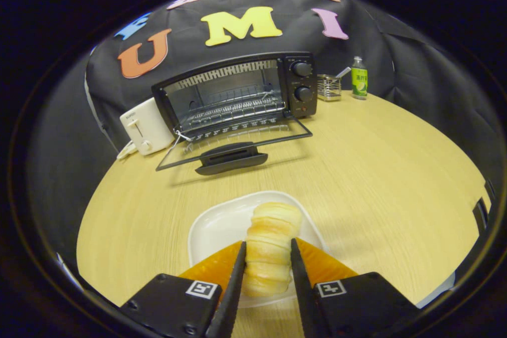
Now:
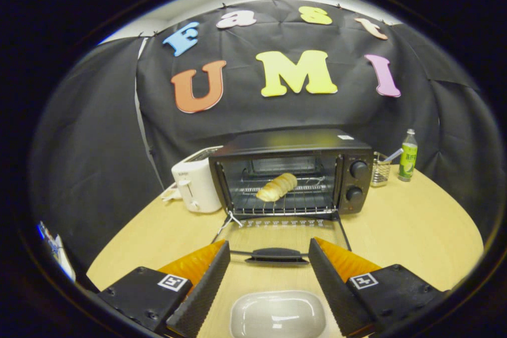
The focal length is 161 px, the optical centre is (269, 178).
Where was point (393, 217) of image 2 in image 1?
[354, 122]
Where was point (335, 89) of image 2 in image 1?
[280, 33]
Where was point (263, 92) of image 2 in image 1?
[207, 43]
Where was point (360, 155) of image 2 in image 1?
[299, 57]
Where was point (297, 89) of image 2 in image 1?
[241, 36]
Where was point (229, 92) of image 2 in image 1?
[174, 51]
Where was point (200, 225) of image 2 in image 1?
[154, 162]
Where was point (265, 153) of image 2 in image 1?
[205, 67]
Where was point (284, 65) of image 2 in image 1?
[229, 20]
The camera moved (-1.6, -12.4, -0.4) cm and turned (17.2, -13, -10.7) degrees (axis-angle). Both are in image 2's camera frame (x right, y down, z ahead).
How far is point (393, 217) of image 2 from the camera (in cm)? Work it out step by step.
Same point in image 1: (354, 122)
Lens distortion: too large to triangulate
Estimated depth: about 29.9 cm
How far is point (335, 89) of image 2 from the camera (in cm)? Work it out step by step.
Same point in image 1: (280, 33)
Lens distortion: too large to triangulate
Estimated depth: about 58.0 cm
